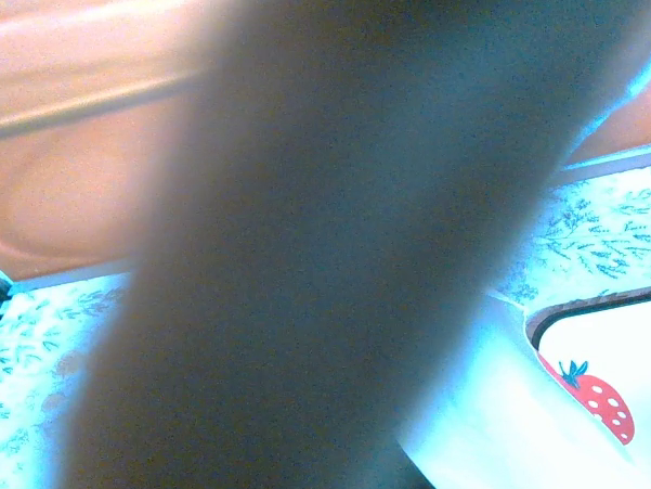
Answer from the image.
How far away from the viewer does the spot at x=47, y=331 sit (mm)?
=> 454 mm
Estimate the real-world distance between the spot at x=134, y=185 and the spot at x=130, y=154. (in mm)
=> 41 mm
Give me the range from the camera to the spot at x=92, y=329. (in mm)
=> 445 mm
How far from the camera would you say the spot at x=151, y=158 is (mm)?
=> 445 mm
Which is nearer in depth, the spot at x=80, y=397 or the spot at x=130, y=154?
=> The spot at x=80, y=397
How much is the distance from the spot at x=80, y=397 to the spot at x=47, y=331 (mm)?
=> 117 mm
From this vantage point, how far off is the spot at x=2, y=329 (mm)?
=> 467 mm
